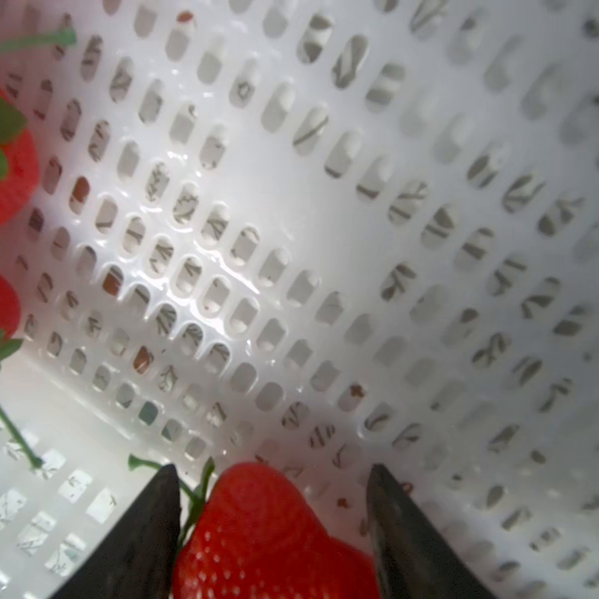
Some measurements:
What side-to-side motion aligns the claw with the white basket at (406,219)?
right: 3.1cm
Ignoring left-right and up-down, how far ahead of the fingers along the tool axis is the white basket?
about 2.0cm
which direction should the robot hand go, and how much, to face the stem at (63,38) straight on
left: 5.5cm, up: 10.4cm
